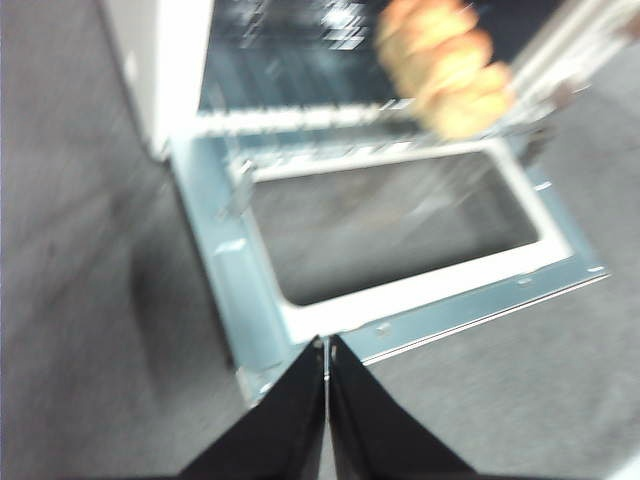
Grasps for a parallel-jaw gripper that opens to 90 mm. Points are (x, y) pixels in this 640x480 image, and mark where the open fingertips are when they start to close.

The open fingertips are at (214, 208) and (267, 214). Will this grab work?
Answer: No

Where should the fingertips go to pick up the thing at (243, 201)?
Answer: [[215, 190], [266, 197]]

